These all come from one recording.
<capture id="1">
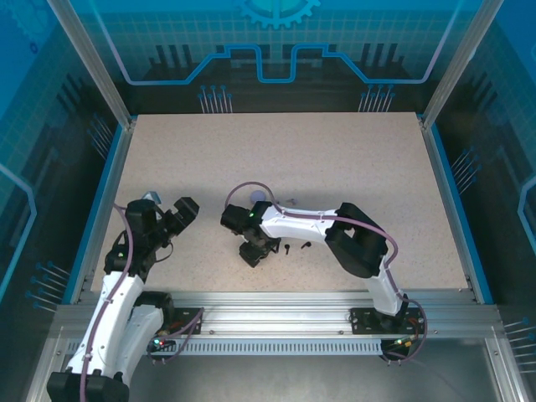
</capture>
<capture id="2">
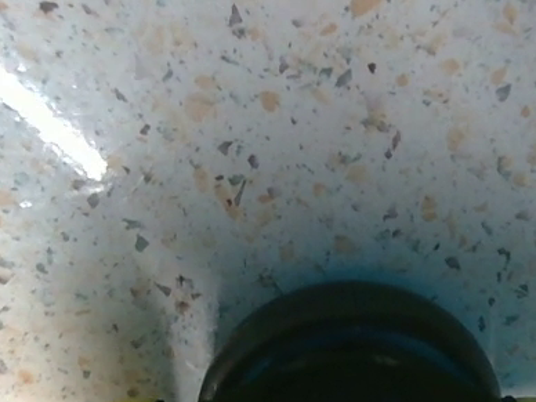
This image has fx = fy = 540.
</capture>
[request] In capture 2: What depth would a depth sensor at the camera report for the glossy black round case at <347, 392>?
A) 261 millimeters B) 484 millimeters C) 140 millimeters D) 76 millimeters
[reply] D)
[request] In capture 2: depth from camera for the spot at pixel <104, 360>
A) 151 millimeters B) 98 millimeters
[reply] B)
